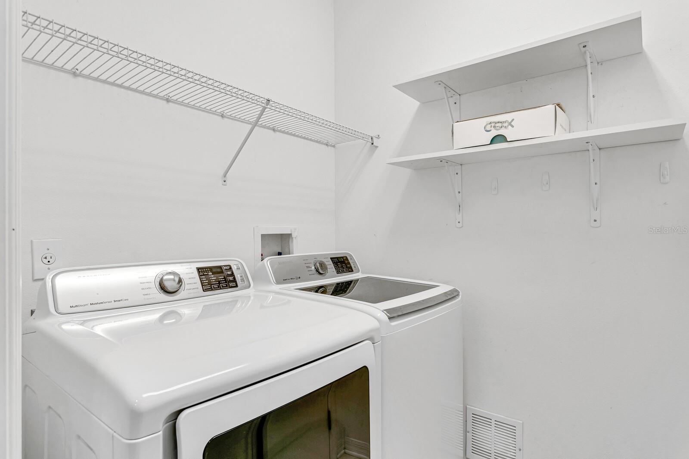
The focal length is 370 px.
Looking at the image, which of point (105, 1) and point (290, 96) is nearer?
point (105, 1)

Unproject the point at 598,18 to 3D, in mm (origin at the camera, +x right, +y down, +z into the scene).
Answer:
(978, -811, 1418)

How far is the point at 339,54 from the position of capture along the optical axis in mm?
2234

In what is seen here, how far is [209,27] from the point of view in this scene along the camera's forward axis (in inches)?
62.1

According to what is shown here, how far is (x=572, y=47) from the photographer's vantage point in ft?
4.31

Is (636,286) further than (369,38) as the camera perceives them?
No

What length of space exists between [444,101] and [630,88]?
28.7 inches

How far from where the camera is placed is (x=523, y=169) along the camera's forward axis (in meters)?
1.59

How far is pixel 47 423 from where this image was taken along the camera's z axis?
0.79 metres

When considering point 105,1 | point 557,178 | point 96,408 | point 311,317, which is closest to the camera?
point 96,408

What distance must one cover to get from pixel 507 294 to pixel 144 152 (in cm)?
159

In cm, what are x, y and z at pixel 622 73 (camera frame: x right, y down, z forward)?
(103, -58, 137)

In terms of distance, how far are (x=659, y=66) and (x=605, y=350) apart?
3.45 ft

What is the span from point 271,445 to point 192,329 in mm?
325

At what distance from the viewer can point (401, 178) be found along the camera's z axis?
196cm

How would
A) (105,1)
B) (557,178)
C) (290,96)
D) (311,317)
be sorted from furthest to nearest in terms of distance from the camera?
(290,96) > (557,178) > (105,1) > (311,317)

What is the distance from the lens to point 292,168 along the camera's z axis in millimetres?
1968

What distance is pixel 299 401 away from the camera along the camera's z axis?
813mm

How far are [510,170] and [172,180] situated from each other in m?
1.42

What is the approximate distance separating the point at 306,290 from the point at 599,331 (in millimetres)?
1149

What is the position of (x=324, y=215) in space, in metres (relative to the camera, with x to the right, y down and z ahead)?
(-0.12, -0.08, 2.17)

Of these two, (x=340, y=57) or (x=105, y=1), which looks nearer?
(x=105, y=1)

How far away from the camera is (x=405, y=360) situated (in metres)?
1.14
